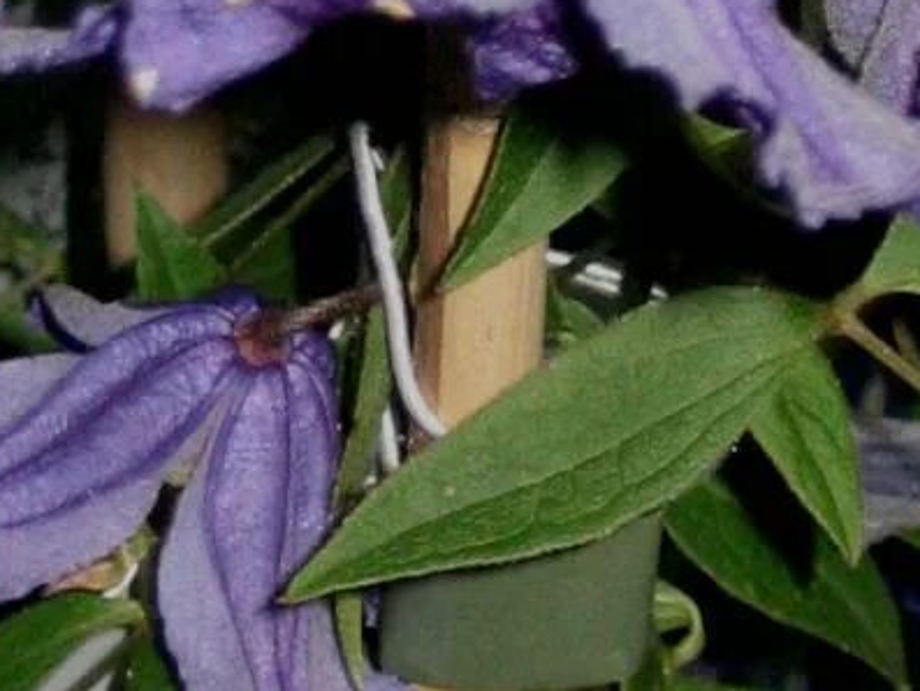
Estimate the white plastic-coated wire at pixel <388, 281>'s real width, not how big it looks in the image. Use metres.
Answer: 0.002 m.
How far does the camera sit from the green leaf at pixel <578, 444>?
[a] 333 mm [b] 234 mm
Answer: a
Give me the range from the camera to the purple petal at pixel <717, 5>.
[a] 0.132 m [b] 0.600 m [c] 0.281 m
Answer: c
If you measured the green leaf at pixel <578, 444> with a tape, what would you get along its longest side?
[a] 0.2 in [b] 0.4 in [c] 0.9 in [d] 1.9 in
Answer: d
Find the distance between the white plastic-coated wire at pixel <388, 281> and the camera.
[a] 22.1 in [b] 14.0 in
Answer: b
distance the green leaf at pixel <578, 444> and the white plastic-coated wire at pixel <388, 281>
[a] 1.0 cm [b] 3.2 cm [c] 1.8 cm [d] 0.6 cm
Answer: b
